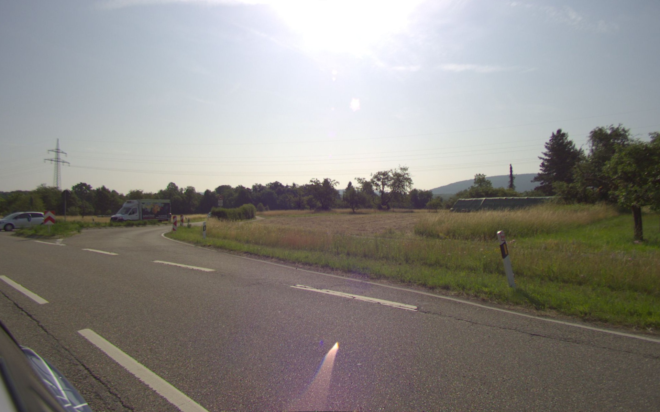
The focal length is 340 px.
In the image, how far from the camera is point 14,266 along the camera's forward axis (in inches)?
372

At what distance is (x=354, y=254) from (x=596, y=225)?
1892cm

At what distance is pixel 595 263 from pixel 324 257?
20.8 feet

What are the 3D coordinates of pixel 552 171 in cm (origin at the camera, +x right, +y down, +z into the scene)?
(5007, -714, 7550)

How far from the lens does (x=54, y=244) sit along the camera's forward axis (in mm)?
15697

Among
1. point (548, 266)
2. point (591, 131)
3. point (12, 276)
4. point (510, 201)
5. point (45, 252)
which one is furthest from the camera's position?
point (510, 201)

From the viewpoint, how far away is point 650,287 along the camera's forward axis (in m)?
5.75

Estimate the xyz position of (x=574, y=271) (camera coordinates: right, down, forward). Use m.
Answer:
(5.09, 1.32, 6.98)

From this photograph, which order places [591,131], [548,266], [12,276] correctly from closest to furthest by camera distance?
[548,266]
[12,276]
[591,131]

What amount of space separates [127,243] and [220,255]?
774 cm

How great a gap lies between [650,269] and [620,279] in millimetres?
453

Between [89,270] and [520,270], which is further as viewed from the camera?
[89,270]

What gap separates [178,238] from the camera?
19.8 m

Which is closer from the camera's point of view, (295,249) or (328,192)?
(295,249)

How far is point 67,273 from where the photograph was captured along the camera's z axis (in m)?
8.21

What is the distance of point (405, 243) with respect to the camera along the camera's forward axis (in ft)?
38.7

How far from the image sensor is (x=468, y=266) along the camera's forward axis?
27.5 feet

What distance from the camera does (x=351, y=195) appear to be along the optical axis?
215 feet

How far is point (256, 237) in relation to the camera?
1596cm

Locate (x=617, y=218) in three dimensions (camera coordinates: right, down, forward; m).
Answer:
(21.12, 0.94, 24.77)

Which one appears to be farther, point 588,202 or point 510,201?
point 510,201

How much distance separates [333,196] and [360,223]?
39574 millimetres

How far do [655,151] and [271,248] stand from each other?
14758 millimetres
